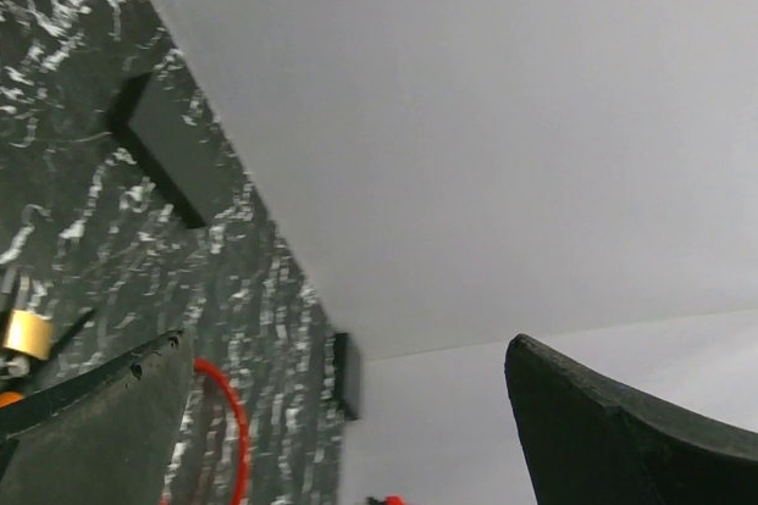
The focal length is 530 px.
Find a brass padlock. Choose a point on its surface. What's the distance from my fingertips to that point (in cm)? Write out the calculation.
Where the fingertips would meet: pixel (346, 346), depth: about 14.9 cm
Brass padlock: pixel (28, 329), depth: about 40.1 cm
Forward = object depth - fingertip depth = 40.1 - 14.9 = 25.2 cm
Right of the fingertips: about -24.8 cm
Down from the fingertips: about 1.8 cm
Distance = sqrt(forward^2 + right^2 + down^2) = sqrt(25.2^2 + (-24.8)^2 + 1.8^2) = 35.4 cm
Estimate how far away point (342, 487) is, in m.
1.019
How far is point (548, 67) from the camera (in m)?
0.707
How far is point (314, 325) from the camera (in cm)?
102.3
